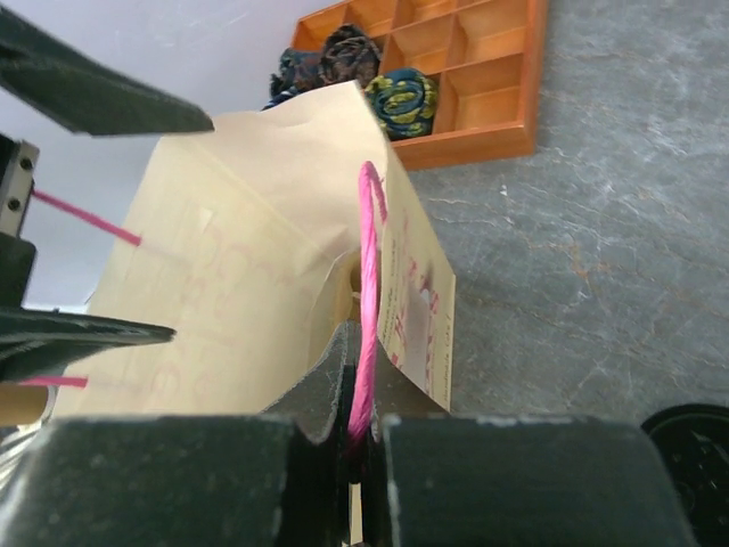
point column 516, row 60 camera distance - 44 centimeters
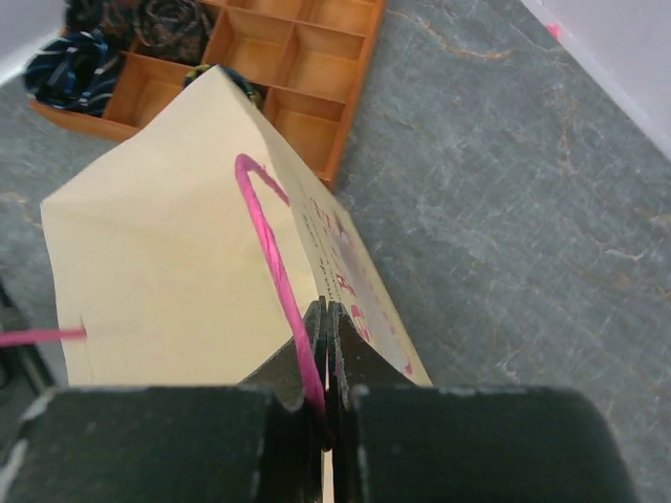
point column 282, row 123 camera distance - 48 centimeters
